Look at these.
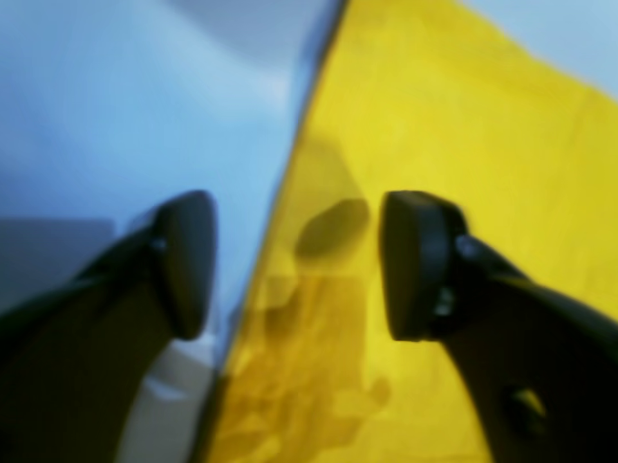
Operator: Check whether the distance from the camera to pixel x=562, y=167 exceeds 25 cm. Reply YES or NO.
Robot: NO
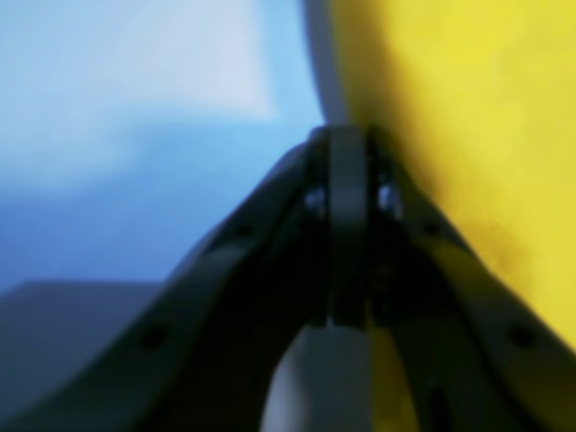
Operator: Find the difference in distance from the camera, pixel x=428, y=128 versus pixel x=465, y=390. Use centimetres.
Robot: 5.6 cm more distance.
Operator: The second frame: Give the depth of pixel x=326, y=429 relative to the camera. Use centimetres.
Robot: It's about 12.3 cm away.
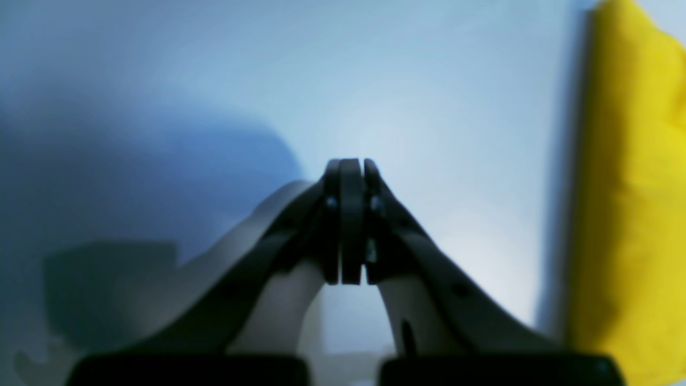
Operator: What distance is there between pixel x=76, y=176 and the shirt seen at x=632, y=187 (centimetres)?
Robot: Best guess: 29.0 cm.
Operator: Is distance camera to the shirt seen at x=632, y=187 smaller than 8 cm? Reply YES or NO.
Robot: NO
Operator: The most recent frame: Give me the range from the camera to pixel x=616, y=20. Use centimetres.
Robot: The camera is 17.4 cm from pixel x=616, y=20.
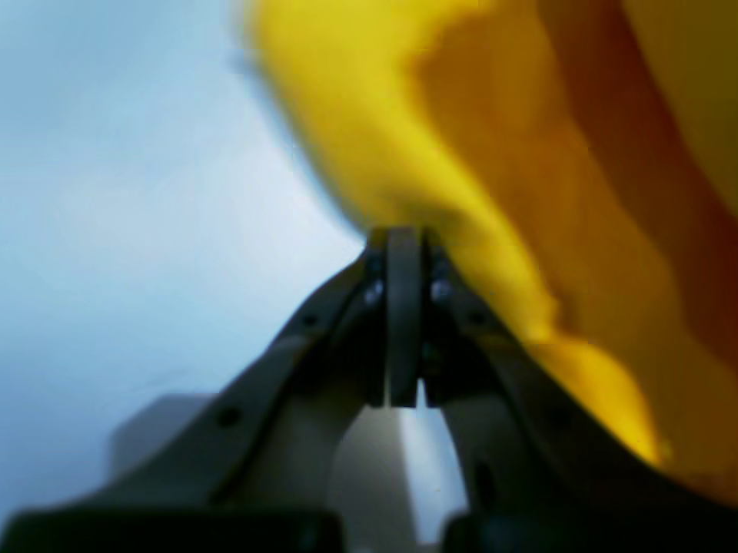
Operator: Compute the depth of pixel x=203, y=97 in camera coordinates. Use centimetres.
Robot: Its depth is about 12.4 cm.
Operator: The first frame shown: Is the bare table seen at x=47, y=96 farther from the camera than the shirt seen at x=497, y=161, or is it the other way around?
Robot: The shirt is the farther one.
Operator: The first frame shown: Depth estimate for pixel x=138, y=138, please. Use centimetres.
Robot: The camera is 12.1 cm from pixel x=138, y=138.
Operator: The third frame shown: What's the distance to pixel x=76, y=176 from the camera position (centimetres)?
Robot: 13.1 cm or so.
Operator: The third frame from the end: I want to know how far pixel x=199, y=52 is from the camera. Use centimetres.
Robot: The camera is 11.7 cm from pixel x=199, y=52.
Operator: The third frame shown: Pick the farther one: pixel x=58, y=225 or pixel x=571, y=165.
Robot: Pixel x=571, y=165 is more distant.
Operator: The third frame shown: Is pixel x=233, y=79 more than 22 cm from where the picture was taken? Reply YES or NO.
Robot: NO
